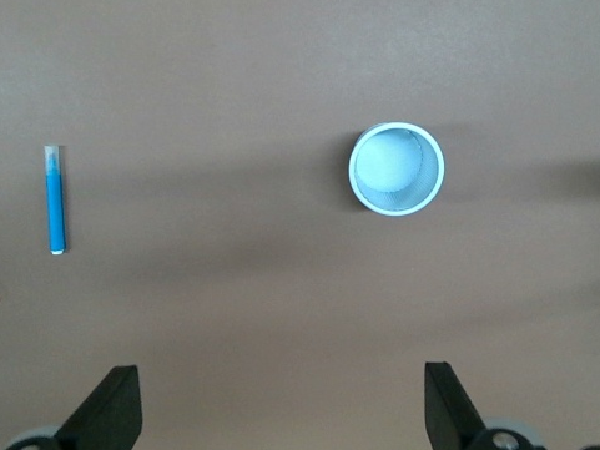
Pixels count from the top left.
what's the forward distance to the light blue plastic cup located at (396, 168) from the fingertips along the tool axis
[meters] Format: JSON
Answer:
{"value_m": 0.394}
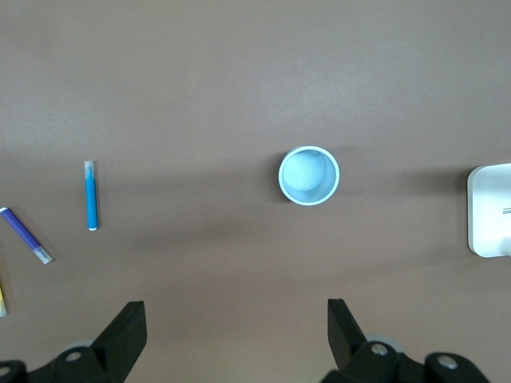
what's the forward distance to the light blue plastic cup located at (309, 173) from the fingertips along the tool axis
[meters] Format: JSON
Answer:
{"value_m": 0.395}
